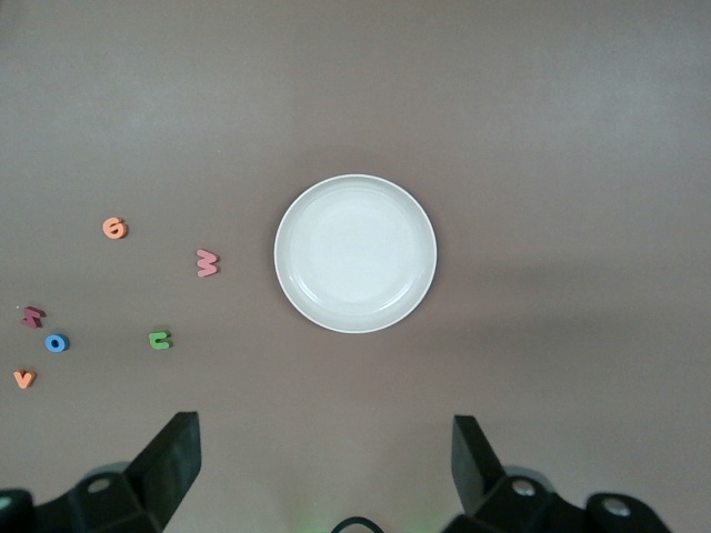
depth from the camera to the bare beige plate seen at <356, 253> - 547 mm
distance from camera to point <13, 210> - 536 mm
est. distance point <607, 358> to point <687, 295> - 131 mm
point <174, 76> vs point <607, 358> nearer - point <174, 76>
